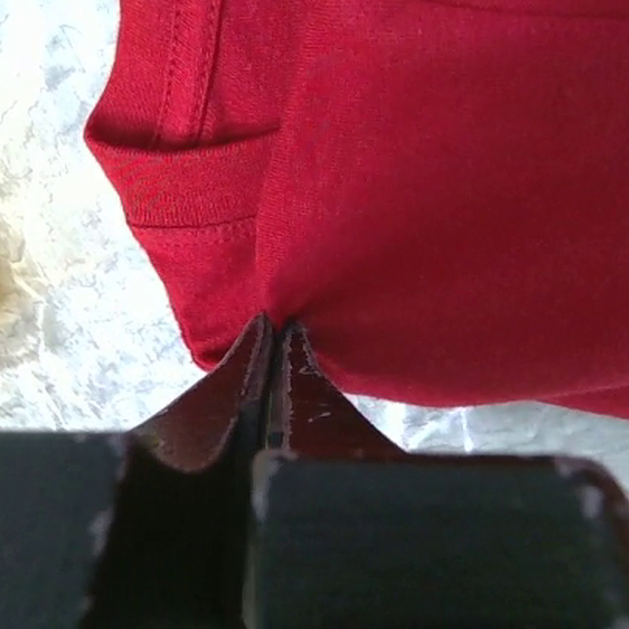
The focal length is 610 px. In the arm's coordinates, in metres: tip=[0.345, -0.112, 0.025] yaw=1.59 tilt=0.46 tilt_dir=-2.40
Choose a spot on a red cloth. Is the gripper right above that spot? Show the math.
Red cloth: at (477, 131)
Spot straight below the gripper: (287, 318)
Error right in the picture ≈ 0.039 m
Error up in the picture ≈ 0.054 m
Picture right, in the arm's axes = (cos(yaw), sin(yaw)) = (cos(1.59), sin(1.59)) = (-0.019, 1.000)
Picture up, in the arm's axes = (-sin(yaw), cos(yaw)) = (-1.000, -0.019)
Move = error right * picture right + error up * picture up = 0.039 * (-0.019, 1.000) + 0.054 * (-1.000, -0.019) = (-0.055, 0.038) m
New position = tip + move = (0.345, -0.112) + (-0.055, 0.038) = (0.290, -0.074) m
Distance to move = sqrt((-0.055)^2 + 0.038^2) = 0.067 m
Lined up (within 0.02 m)? 0.067 >= 0.02, so no
